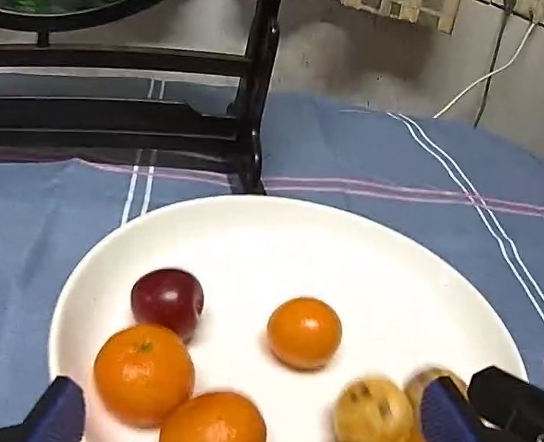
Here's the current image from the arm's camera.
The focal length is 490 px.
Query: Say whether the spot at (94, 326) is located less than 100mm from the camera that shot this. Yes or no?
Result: No.
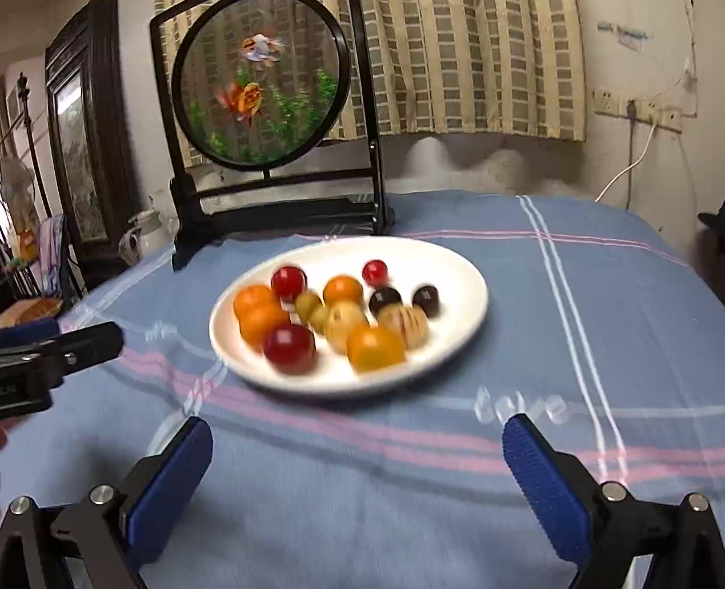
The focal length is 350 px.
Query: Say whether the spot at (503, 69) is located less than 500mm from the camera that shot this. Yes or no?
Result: No.
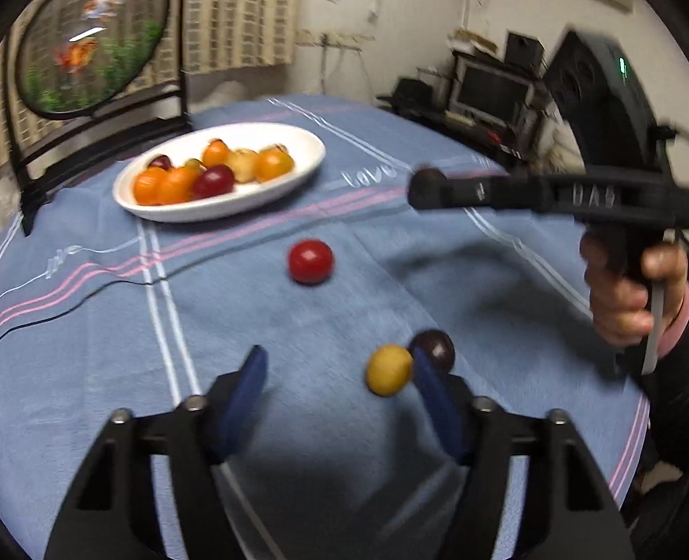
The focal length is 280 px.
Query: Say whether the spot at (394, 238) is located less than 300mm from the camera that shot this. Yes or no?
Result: Yes.
